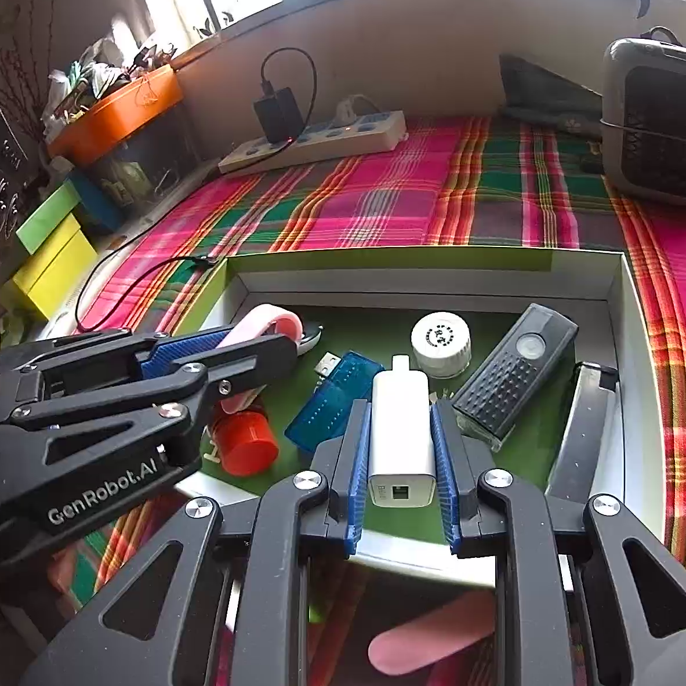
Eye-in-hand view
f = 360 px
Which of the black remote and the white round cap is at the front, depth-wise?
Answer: The black remote.
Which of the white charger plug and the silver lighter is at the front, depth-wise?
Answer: The white charger plug.
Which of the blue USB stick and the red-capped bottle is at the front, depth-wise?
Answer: The red-capped bottle.
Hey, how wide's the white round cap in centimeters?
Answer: 2.6 centimetres.
